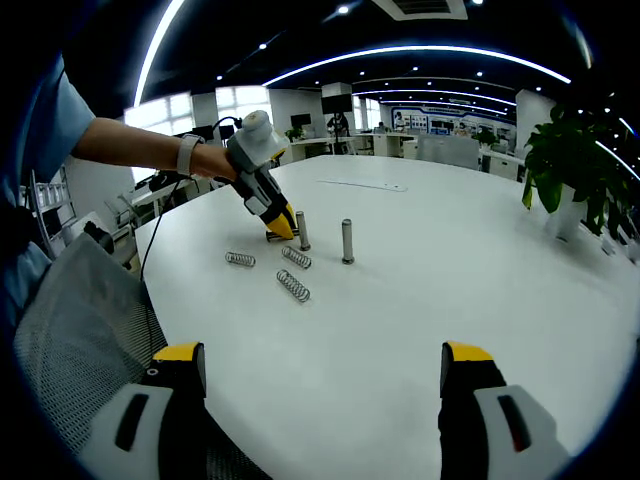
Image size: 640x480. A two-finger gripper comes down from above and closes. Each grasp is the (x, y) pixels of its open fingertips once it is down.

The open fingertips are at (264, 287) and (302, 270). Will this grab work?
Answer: Yes

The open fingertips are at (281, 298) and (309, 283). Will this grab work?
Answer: Yes

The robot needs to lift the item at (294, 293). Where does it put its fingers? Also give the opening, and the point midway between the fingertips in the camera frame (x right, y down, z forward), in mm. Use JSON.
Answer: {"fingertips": [[273, 271], [317, 306]], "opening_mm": 89, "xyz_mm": [-38, 48, 246]}

